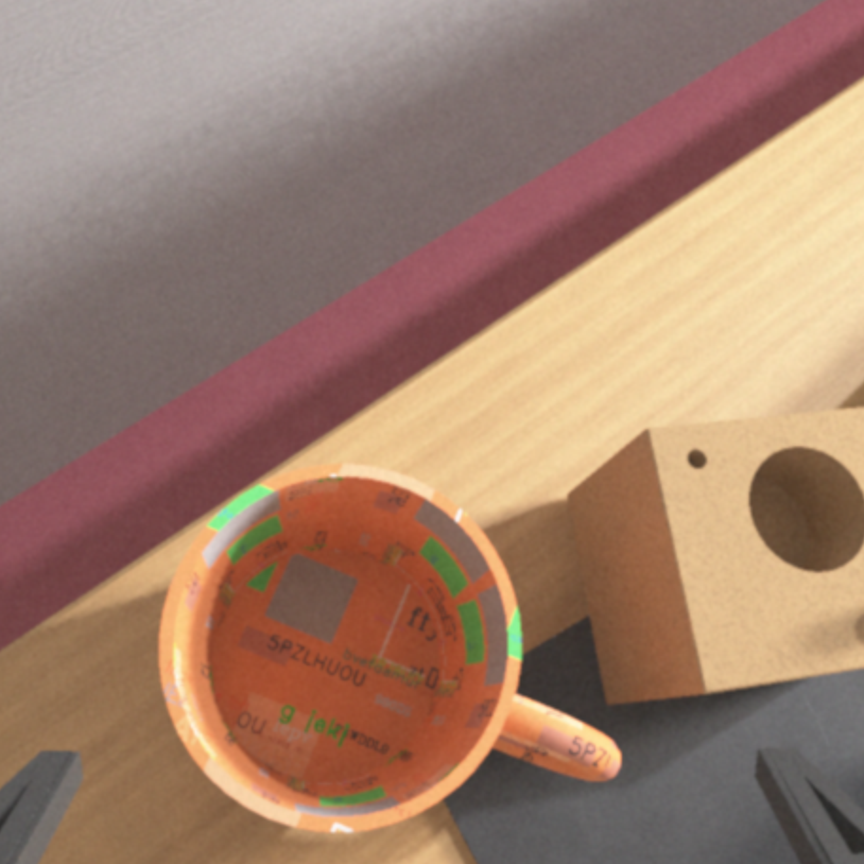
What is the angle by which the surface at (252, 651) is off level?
0°
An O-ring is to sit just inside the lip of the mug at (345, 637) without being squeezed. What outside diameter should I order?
2.9in
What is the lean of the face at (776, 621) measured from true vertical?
90°
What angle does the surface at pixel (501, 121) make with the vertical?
0°
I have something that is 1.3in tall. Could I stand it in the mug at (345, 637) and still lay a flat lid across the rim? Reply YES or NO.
YES
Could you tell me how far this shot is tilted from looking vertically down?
20°
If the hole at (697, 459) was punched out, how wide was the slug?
0.2in
